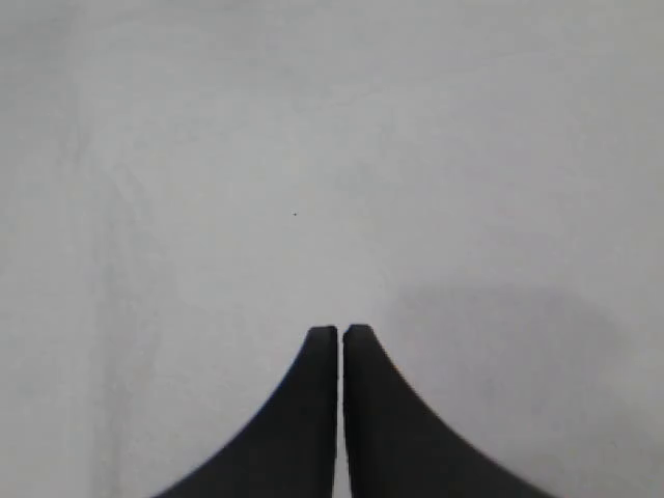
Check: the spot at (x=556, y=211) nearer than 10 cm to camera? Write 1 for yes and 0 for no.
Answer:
0
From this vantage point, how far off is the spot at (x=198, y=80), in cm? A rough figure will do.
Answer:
The camera is 35 cm from the spot at (x=198, y=80).
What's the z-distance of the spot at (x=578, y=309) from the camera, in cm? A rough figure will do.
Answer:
It's roughly 22 cm from the lens.
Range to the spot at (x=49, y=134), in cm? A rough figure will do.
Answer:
32 cm, roughly.
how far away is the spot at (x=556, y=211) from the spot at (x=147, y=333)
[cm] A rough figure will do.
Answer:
Roughly 20 cm in a straight line.
